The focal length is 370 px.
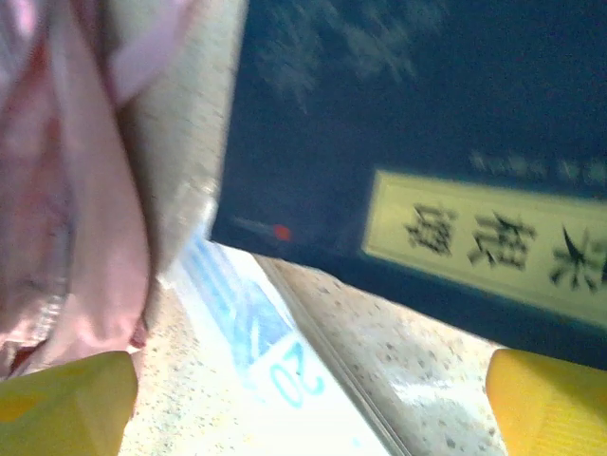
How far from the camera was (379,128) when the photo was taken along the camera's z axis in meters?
0.136

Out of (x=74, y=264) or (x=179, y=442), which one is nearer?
(x=74, y=264)

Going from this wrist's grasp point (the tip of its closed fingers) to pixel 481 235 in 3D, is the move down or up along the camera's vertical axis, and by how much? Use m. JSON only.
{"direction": "up", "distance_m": 0.034}

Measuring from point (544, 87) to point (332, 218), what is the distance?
0.081 m

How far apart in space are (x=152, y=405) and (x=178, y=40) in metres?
0.254

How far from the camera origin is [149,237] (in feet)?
0.818

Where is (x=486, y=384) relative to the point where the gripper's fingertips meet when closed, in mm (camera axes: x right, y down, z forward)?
(45, 5, 2)

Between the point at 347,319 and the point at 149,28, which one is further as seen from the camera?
the point at 149,28

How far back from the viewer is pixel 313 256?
0.154 metres

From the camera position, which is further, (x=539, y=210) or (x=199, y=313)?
(x=199, y=313)

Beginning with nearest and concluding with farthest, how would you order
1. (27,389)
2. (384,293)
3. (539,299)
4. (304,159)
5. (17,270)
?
(27,389) < (539,299) < (384,293) < (304,159) < (17,270)

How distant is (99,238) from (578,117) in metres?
0.225

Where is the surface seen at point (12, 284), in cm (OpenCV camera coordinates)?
(-15.5, 2.8, 19.5)

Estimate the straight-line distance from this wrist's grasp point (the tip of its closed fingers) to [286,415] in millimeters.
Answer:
114

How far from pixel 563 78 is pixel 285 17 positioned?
4.25 inches

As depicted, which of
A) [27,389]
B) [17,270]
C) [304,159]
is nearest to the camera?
[27,389]

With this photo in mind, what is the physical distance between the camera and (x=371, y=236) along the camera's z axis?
0.138 m

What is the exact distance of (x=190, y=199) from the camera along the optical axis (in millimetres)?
220

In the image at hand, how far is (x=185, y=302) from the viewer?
0.236 meters

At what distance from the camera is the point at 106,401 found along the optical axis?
8.2 cm

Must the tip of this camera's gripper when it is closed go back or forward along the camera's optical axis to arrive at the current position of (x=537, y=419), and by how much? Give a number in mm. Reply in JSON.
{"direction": "back", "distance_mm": 18}

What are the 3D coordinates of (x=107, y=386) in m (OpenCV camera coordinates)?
(-0.044, 0.035, 0.083)

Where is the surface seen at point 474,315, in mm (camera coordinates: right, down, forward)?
(52, 26, 113)

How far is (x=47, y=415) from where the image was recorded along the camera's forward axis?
6.5 cm

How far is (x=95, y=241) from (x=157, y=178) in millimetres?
54

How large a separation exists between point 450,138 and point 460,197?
20 millimetres

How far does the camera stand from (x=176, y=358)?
0.826ft
